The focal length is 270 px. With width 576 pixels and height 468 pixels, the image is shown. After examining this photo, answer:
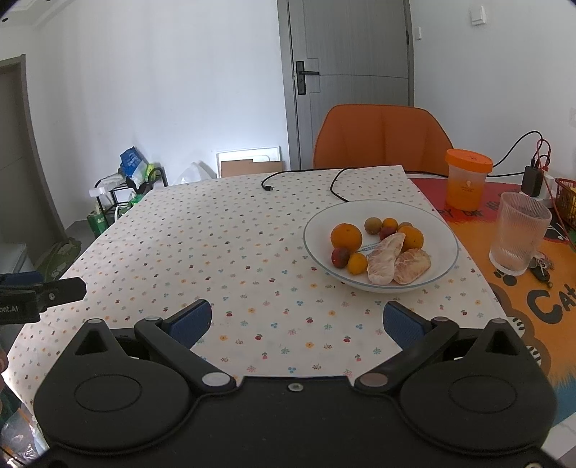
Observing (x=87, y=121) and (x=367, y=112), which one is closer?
(x=367, y=112)

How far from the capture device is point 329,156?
0.786 m

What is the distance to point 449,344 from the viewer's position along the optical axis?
0.233 feet

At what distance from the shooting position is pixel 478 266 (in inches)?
12.71

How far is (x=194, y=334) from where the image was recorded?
108mm

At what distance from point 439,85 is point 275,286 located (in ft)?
4.903

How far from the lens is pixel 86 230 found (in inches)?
80.74

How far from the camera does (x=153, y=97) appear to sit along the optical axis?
1589 mm

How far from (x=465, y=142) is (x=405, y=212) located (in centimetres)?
101.9

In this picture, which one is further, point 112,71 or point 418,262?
point 112,71

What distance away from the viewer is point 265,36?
1.391m

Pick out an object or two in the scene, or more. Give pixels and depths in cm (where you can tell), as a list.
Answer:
- dotted tablecloth (223, 245): 41.4 cm
- ribbed clear glass (518, 232)
- brownish round fruit (373, 226): 38.6 cm
- orange chair (382, 137): 81.8 cm
- orange-lidded cup (467, 180): 43.1 cm
- dark red fruit (339, 256): 32.6 cm

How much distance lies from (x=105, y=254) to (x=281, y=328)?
1.247ft

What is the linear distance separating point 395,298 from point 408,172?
0.472 m

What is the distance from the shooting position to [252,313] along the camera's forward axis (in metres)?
0.290

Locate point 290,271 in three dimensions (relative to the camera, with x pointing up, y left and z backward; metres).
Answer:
(-0.043, 0.008, -0.346)

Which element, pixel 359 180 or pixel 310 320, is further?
pixel 359 180

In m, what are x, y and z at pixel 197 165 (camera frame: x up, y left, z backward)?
(0.499, 0.684, -1.723)
